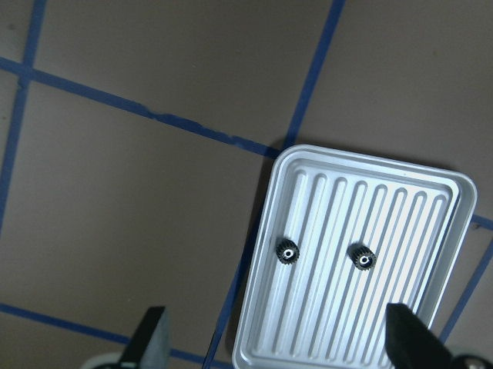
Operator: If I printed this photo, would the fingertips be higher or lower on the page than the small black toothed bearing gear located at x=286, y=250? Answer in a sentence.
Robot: The fingertips are lower in the photo.
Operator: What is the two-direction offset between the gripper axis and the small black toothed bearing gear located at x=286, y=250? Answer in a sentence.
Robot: It's 0.025m right and 0.025m down in the gripper's frame.
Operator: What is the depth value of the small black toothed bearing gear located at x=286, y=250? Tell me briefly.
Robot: About 0.343m.
